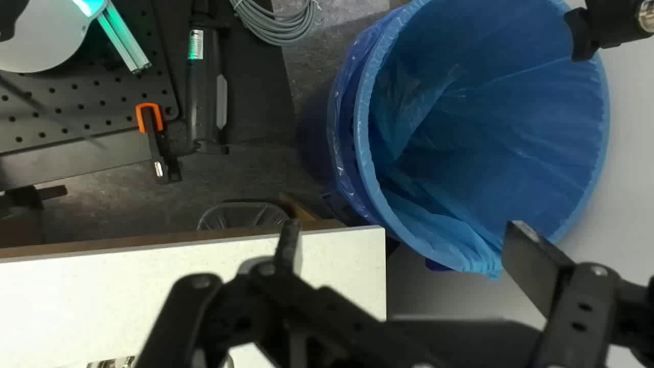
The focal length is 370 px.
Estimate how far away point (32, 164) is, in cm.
48.2
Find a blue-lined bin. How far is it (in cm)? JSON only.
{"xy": [491, 112], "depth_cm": 102.1}
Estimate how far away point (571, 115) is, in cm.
81.7
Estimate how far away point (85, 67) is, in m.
0.476
